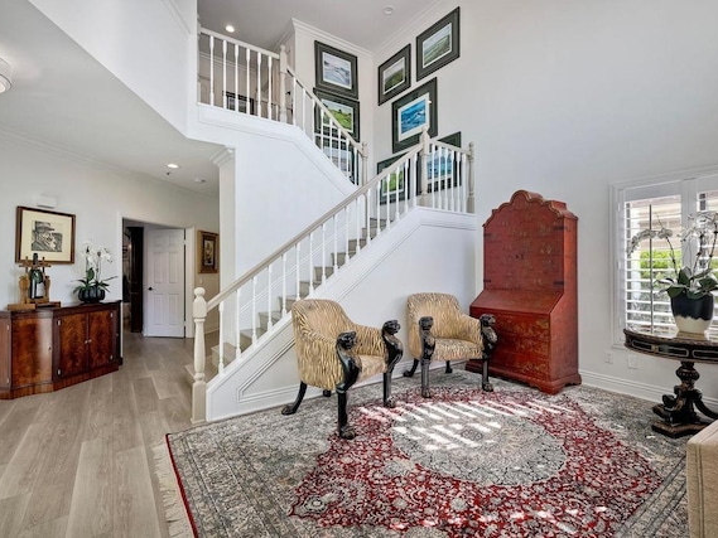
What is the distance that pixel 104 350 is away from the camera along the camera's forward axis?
4357 millimetres

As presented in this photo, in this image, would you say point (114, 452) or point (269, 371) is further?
point (269, 371)

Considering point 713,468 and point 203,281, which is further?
point 203,281

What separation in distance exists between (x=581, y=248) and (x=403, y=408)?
96.6 inches

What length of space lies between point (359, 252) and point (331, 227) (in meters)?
1.14

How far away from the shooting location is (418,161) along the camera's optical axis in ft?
18.1

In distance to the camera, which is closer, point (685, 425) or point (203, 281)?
point (685, 425)

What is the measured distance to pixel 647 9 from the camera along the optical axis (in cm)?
307

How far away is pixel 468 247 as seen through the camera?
456cm

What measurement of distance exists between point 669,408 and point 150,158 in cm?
580

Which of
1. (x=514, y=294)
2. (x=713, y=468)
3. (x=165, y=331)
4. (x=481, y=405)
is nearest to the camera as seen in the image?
(x=713, y=468)

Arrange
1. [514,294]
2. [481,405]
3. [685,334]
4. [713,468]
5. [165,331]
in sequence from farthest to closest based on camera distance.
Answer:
[165,331] → [514,294] → [481,405] → [685,334] → [713,468]

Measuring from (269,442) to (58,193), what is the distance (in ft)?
13.3

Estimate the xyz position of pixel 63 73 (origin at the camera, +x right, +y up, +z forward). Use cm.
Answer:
(-211, 140, 262)

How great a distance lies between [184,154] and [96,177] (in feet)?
4.74

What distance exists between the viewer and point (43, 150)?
4.14 m

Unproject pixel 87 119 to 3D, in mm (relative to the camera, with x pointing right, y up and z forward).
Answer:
(-2529, 1403, 3403)

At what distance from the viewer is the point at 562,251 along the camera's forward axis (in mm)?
3433

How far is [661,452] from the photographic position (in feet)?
7.12

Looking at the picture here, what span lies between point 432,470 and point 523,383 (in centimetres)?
192

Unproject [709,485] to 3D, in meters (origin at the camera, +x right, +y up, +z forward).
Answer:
(1.04, -0.64, 1.01)

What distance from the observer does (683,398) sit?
2464 millimetres

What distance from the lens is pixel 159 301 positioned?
683 centimetres
